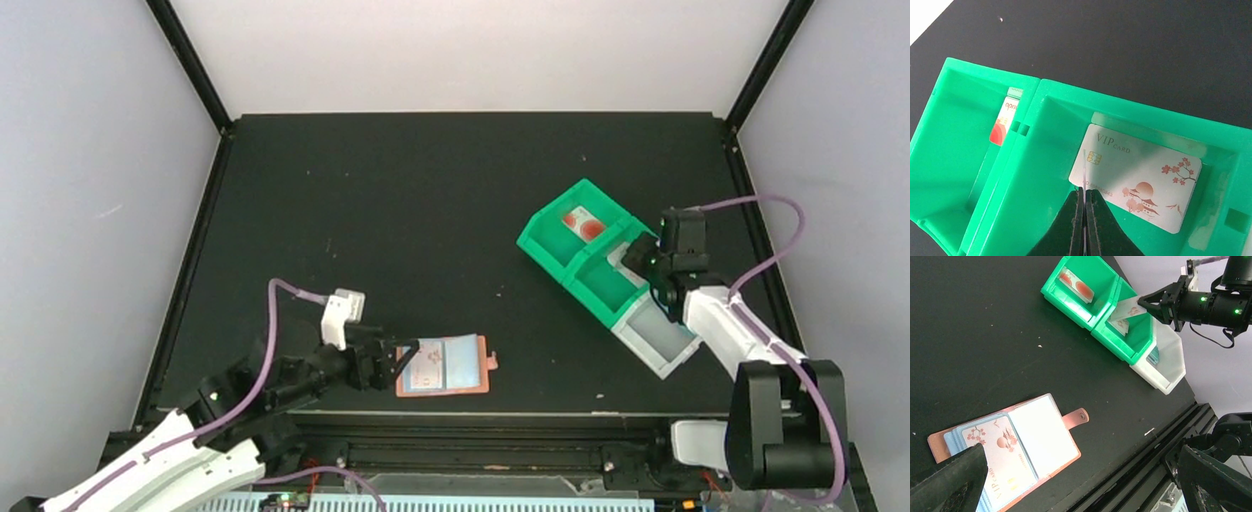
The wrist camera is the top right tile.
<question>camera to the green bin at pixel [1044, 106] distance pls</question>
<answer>12.8 cm</answer>
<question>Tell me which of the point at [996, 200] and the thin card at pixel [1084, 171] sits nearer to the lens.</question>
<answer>the point at [996, 200]</answer>
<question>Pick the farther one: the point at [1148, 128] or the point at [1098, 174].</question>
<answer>the point at [1098, 174]</answer>
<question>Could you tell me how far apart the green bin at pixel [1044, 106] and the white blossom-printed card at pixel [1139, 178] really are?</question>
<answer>8.7 cm</answer>
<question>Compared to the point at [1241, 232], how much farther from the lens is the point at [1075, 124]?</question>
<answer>7.9 cm</answer>
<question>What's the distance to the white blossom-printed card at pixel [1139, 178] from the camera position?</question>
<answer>15.3 cm</answer>
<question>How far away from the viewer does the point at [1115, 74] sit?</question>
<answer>19.7 cm</answer>
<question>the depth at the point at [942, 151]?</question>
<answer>19.9 cm</answer>
